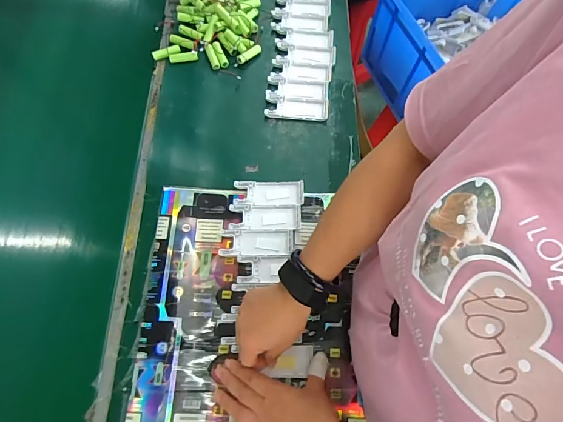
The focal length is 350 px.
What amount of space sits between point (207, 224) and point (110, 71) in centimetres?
99.0

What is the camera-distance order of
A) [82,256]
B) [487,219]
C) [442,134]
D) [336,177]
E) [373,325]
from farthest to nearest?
[82,256] > [336,177] > [373,325] > [442,134] > [487,219]

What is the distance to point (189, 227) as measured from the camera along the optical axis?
1.727ft

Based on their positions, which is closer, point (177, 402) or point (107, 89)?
point (177, 402)

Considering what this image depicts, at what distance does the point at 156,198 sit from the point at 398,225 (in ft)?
1.26

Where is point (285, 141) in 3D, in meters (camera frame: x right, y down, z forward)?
(0.007, -0.115, 0.584)

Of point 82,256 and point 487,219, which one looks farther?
point 82,256

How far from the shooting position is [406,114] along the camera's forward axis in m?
0.33

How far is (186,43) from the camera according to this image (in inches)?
25.46

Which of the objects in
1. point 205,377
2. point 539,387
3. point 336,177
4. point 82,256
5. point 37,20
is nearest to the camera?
point 539,387

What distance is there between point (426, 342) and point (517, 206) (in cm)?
9.6

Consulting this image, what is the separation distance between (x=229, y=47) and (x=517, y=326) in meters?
0.63

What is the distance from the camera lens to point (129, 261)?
0.51 m

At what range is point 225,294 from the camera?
49.0 cm

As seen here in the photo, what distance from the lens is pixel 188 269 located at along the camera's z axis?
1.644 ft

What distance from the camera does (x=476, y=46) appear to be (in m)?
0.26

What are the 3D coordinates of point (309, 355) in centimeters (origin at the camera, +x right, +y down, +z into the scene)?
(3.6, 18.8, 45.6)

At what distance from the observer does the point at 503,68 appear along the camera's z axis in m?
0.23

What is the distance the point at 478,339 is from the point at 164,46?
672 millimetres

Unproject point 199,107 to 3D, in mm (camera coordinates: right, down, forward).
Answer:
(-142, -179, 606)

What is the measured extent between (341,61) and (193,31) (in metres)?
0.28

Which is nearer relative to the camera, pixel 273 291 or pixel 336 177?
pixel 273 291

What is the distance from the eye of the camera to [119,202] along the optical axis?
5.485 ft
